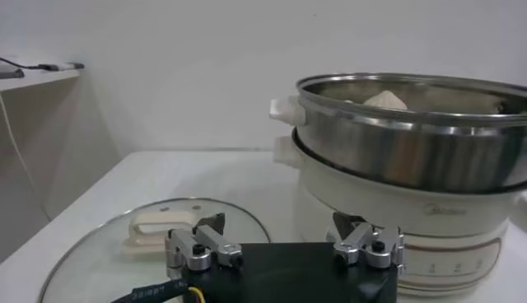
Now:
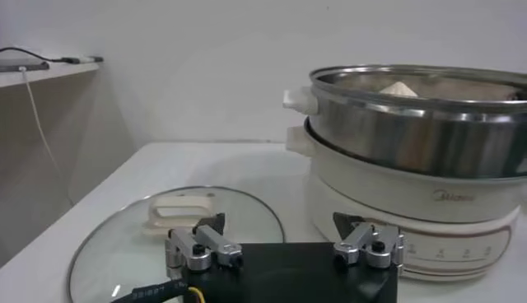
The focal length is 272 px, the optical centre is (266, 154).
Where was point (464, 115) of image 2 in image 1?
[452, 129]
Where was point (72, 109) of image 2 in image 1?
[51, 117]
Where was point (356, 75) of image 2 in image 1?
[344, 83]
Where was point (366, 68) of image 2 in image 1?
[353, 76]
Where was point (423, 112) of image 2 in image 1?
[412, 125]
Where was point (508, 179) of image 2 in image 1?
[497, 193]
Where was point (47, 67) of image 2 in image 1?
[22, 75]
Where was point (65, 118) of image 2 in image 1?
[44, 128]
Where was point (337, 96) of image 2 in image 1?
[324, 108]
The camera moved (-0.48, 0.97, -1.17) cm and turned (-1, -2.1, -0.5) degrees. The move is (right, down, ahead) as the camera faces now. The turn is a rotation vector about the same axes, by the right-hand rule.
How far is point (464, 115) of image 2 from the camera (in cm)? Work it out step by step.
In image 1: (452, 129)
Lens distortion: small
Without the rotation = (452, 129) rotated by (1, 2.1, 0.5) degrees = (468, 125)
Shift in y = 125 - 115 = 10 px
Pixels from centre = 125 - 154 = -29 px
Depth = (focal length * move down - pixels from centre * move ahead) / shift = (272 * 0.97 - (-29) * (-1.17)) / 10 = (263.84 - 33.93) / 10 = 229.91 / 10 = 23.0 cm
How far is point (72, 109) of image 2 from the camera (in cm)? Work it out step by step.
In image 1: (51, 117)
Lens distortion: small
Without the rotation = (51, 117) rotated by (1, 2.1, 0.5) degrees = (67, 111)
Shift in x = 67 - 72 = -5 px, too small to triangulate
Depth by eye ~ 72.6 cm
